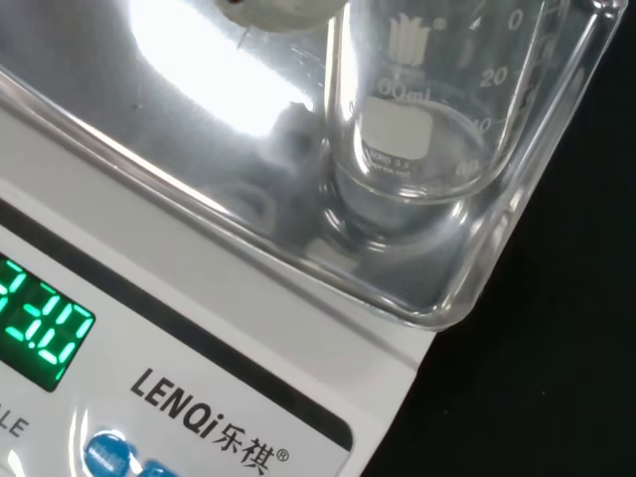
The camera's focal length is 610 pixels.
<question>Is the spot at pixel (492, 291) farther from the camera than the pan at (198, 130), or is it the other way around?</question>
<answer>Farther: the spot at pixel (492, 291)</answer>
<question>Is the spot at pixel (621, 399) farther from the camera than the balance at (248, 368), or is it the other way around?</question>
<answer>Farther: the spot at pixel (621, 399)</answer>
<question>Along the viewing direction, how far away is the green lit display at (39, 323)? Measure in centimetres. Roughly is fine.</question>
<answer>The camera is 17 cm from the green lit display at (39, 323).</answer>
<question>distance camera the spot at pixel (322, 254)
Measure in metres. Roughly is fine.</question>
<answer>That's 0.16 m.</answer>
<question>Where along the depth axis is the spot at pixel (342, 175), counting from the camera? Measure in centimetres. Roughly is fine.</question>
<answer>Somewhere near 18 cm.</answer>
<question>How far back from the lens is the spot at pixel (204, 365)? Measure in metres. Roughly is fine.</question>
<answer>I'd say 0.16 m.</answer>
